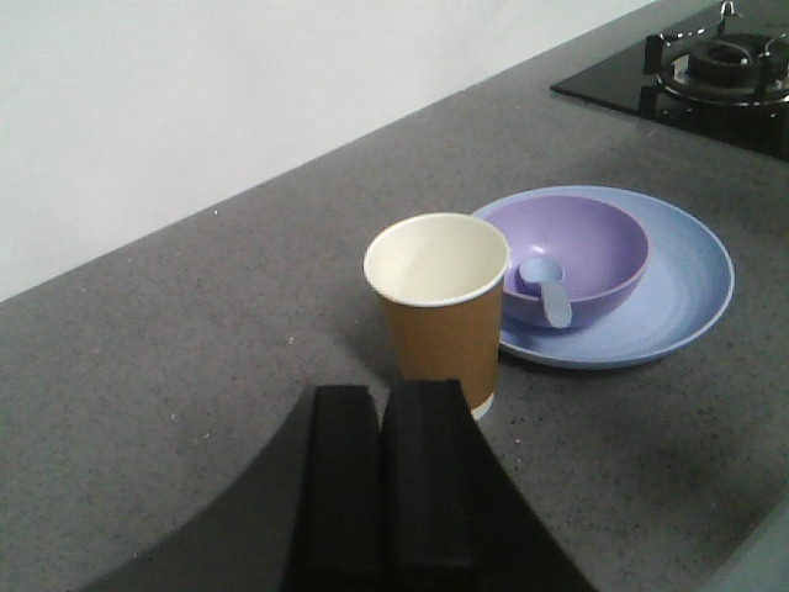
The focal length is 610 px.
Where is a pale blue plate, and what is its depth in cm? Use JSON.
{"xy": [686, 267], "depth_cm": 49.7}
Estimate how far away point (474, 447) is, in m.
0.096
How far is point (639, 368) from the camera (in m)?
0.437
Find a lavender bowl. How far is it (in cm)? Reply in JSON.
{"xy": [591, 246], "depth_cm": 51.2}
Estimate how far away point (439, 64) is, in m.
0.830
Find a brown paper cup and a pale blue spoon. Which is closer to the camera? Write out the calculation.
Brown paper cup: pixel (440, 310), depth ≈ 34.3 cm
Pale blue spoon: pixel (547, 289), depth ≈ 42.2 cm
Compare the depths: 34.3 < 42.2
Answer: brown paper cup
